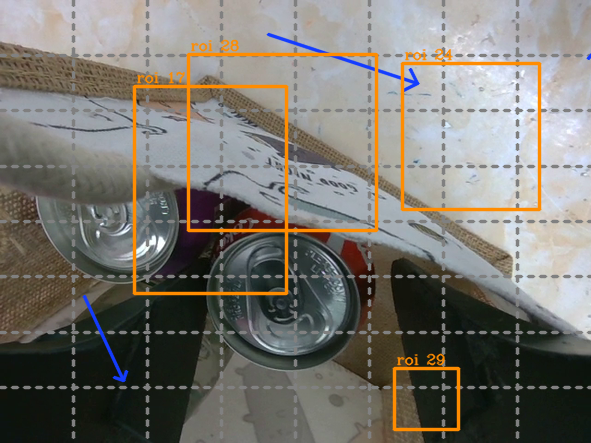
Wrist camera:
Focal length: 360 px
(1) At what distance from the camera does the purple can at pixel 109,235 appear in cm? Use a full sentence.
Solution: The purple can at pixel 109,235 lies at roughly 12.7 centimetres from the camera.
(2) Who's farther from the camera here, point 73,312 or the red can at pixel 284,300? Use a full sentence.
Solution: Depth comparison of point 73,312 and the red can at pixel 284,300: the farther is point 73,312.
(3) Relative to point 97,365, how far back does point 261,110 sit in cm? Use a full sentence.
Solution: Depth-wise, point 261,110 exceeds point 97,365 by 15.0 centimetres.
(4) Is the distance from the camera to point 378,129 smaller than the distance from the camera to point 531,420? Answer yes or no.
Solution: no
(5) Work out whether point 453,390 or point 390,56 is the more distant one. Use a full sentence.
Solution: From the camera's viewpoint, the farther of point 453,390 and point 390,56 is point 390,56.
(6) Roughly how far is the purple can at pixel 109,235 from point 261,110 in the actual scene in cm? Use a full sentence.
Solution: Between the purple can at pixel 109,235 and point 261,110, the distance is 12.4 centimetres.
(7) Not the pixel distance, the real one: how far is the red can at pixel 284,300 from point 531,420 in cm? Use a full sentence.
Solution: The vector from the red can at pixel 284,300 to point 531,420 has a length of 7.6 centimetres.
